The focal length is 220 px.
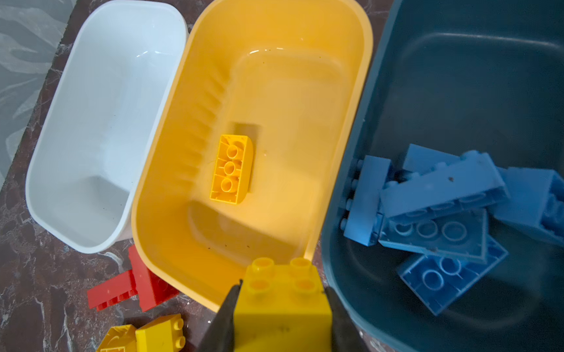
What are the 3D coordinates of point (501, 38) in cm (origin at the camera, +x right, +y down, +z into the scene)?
(18.1, -10.7, 18.2)

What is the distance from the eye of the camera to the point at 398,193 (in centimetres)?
15.3

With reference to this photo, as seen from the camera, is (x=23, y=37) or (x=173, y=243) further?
(x=23, y=37)

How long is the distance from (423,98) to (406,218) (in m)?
0.105

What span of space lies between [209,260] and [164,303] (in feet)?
0.302

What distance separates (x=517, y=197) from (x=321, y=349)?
144 millimetres

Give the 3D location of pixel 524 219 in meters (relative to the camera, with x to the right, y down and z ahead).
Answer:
(0.138, 0.023, 0.128)

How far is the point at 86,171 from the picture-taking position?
0.965ft

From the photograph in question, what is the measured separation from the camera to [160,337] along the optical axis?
0.224 meters

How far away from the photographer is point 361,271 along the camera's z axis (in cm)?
19.1

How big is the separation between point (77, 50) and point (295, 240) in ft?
1.056

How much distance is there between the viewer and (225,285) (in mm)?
189

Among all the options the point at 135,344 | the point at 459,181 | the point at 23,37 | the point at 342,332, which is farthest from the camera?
the point at 23,37

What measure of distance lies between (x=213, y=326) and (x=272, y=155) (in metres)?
0.176

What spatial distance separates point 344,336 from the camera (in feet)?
0.220

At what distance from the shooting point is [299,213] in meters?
0.217

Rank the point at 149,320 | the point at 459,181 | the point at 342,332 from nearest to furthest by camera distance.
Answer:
the point at 342,332
the point at 459,181
the point at 149,320

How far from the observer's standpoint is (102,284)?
0.243 m

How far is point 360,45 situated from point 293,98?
8.3 centimetres

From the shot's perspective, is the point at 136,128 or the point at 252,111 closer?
the point at 252,111

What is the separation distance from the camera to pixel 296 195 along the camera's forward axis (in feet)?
0.724

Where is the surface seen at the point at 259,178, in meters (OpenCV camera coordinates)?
(-0.024, 0.003, 0.234)

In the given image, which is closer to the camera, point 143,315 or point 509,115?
point 509,115
